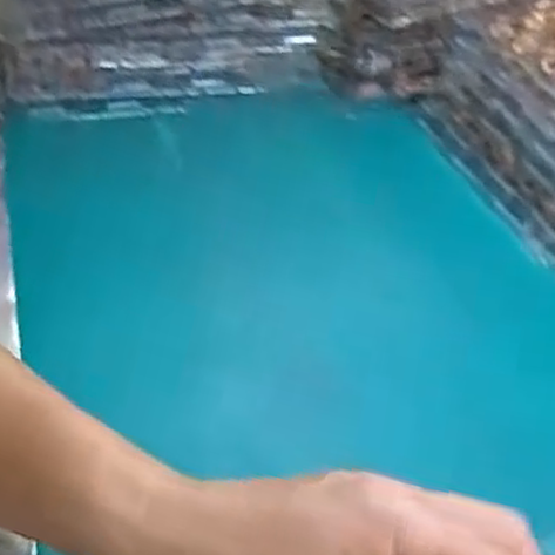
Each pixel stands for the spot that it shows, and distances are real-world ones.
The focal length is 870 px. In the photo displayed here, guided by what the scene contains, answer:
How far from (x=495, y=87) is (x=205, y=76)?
252 millimetres

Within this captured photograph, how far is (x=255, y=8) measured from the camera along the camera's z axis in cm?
75.0

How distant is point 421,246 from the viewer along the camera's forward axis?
732mm

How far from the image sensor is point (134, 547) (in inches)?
11.98

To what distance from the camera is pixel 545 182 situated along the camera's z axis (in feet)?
2.179

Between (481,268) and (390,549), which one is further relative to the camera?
(481,268)

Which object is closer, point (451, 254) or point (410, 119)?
point (451, 254)

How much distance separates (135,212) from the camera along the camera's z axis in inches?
29.63

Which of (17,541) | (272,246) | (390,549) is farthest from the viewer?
(272,246)

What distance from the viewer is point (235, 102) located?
0.791 meters

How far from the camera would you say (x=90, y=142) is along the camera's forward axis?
749 millimetres

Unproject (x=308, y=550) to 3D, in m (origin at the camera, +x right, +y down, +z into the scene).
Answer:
(0.009, 0.087, 0.291)

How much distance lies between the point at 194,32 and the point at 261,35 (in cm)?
6.2

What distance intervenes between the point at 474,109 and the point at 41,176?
375 mm

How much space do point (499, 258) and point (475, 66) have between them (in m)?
0.181

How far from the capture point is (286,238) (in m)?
0.769

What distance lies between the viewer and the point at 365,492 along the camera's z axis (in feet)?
0.989

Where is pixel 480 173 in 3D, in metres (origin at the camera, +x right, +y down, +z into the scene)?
(0.166, -0.087, 0.725)

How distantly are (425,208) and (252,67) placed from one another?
0.203m

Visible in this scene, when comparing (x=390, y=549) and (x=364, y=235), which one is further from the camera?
(x=364, y=235)

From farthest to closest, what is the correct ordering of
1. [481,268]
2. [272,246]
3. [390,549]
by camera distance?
[272,246] → [481,268] → [390,549]

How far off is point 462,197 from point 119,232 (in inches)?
11.47

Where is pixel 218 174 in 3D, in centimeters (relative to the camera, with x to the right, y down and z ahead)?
(-5.2, -9.3, 77.1)
